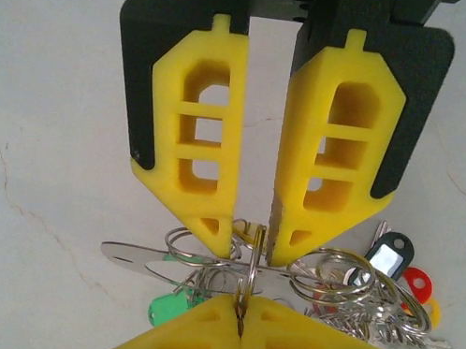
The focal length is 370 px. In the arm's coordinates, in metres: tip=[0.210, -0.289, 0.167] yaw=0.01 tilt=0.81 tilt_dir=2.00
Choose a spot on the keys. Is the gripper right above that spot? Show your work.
Keys: pixel (377, 316)
Where the gripper would land: (338, 295)
Error right in the image ≈ 0.023 m
Error up in the image ≈ -0.010 m
Image right, in the arm's axes = (cos(yaw), sin(yaw)) = (cos(0.01), sin(0.01)) = (1.000, 0.010)
Image up, in the arm's axes = (-sin(yaw), cos(yaw)) = (-0.010, 1.000)
Move = error right × image right + error up × image up = 0.023 × (1.000, 0.010) + (-0.010) × (-0.010, 1.000) = (0.023, -0.010) m
New position = tip + move = (0.210, -0.289) + (0.023, -0.010) = (0.233, -0.299) m
Length of the move = √(0.023² + (-0.010)²) = 0.025 m
Lined up (within 0.02 m)? 0.025 ≥ 0.02, so no
